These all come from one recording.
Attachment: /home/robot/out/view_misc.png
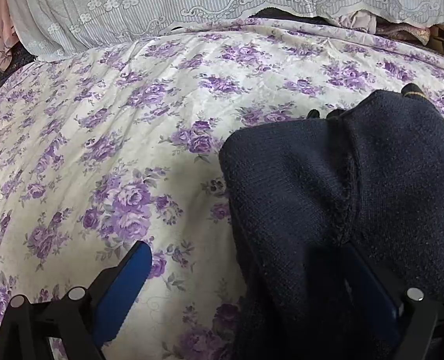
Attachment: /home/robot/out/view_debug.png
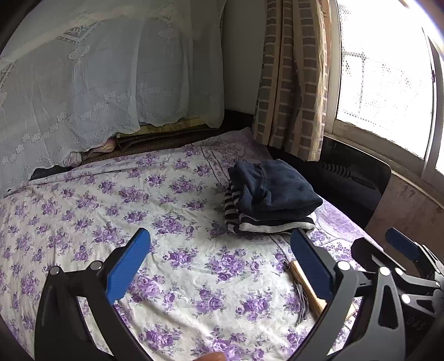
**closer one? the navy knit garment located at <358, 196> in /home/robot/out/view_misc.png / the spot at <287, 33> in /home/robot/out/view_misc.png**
the navy knit garment located at <358, 196> in /home/robot/out/view_misc.png

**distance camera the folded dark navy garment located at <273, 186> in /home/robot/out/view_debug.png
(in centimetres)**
36.8 centimeters

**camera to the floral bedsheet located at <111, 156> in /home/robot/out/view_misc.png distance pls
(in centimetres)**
20.4 centimeters

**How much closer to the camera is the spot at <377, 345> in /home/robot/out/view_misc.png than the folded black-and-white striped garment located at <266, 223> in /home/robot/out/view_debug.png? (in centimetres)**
26.2 centimeters

